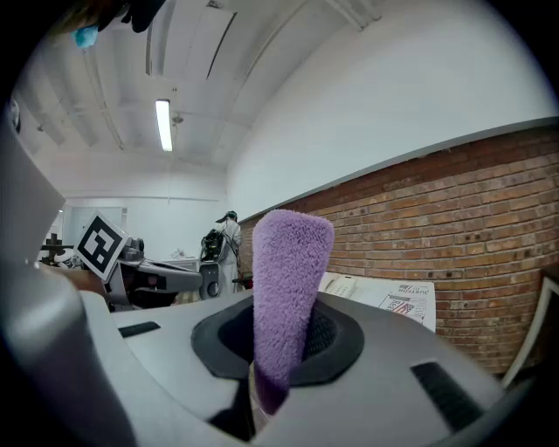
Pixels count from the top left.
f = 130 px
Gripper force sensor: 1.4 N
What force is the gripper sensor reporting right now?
1.4 N
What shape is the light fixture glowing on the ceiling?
A long, thin rectangle
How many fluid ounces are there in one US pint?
There are 16 US fluid ounces in one US pint.
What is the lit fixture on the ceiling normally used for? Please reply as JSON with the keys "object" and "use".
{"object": "ceiling light", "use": "lighting up the room"}
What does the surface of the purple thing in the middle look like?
It looks soft and fuzzy, with a short, plush pile.
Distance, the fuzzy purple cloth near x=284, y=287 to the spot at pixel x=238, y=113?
The distance is about 8.9 feet.
